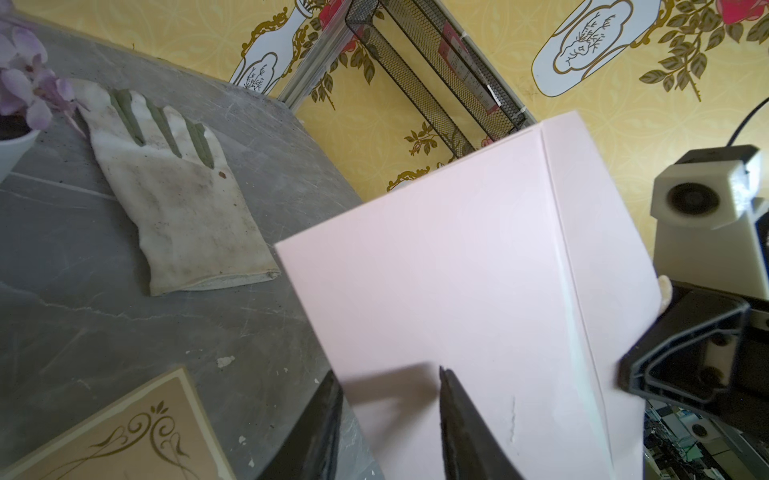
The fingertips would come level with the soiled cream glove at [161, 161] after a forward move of 23.2 cm.
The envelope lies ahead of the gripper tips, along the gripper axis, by 2.0 cm.
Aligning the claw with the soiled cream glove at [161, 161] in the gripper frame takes 24.6 cm to the left and 2.1 cm up.
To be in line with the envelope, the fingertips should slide 3.7 cm to the right.
